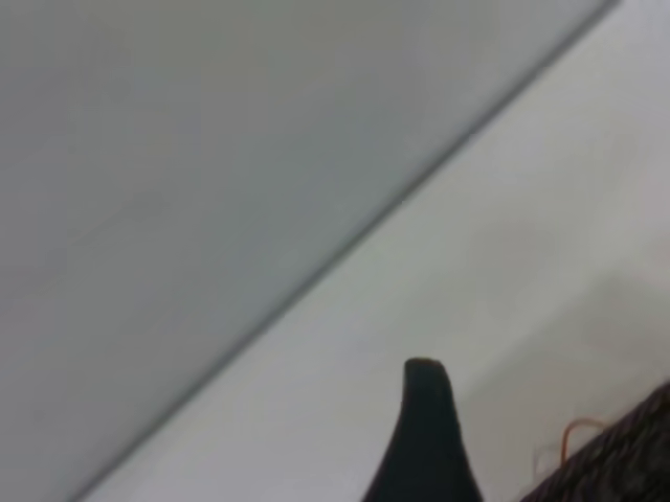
### How far away does pixel 227,244 sit from the point where this was shot (millimeters)? Just the number.
550

### the depth at pixel 127,447 (millimeters)? Just the number.
593

### Which is more close to camera, pixel 238,273 or pixel 19,142?
pixel 19,142

### How far away does pixel 268,417 sit from the point where this was shot (millimeters)? Just the number.
554

### Find the distance between pixel 288,281 and the camera. Measure in millimeters. Just the number.
635

### what is distance of pixel 66,419 to the camera
Measure in millimeters. Just the number.
564

